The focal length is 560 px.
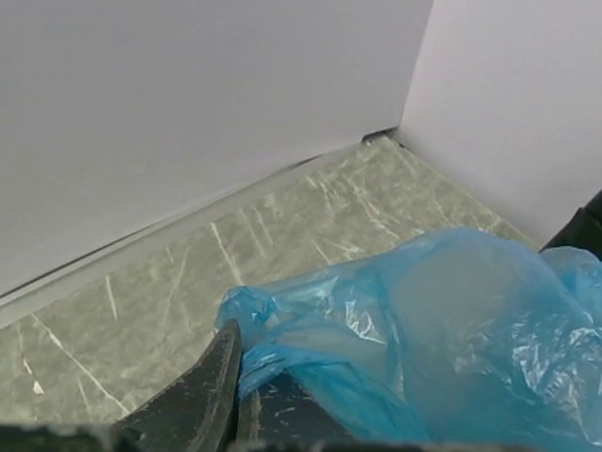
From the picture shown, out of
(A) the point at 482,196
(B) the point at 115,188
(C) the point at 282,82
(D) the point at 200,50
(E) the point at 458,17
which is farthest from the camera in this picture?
(A) the point at 482,196

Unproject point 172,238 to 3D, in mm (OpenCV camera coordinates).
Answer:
(-163, 16, 701)

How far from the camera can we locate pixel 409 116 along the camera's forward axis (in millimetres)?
899

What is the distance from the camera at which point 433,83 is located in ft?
2.73

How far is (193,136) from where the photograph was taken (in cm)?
66.2

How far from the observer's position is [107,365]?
56.8cm

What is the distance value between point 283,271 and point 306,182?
166 mm

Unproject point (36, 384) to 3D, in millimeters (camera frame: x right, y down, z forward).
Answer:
(-270, 161, 545)

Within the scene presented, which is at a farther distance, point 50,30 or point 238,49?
point 238,49

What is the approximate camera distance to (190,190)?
0.72 metres

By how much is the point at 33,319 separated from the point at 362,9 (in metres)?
0.53

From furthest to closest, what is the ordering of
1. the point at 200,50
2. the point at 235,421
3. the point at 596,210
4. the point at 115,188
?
the point at 115,188 > the point at 200,50 > the point at 596,210 > the point at 235,421

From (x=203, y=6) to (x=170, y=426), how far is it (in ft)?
1.78

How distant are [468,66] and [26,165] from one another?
1.862 feet

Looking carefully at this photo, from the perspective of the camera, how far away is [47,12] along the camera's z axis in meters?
0.46

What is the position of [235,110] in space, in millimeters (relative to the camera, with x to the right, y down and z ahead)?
(-79, -137, 679)

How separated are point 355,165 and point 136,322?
39.6 cm

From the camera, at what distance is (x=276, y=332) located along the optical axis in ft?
0.44

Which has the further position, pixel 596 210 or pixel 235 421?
pixel 596 210

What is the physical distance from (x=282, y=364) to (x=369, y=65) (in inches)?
28.39

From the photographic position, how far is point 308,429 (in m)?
0.08

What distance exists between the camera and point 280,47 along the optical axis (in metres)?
0.66
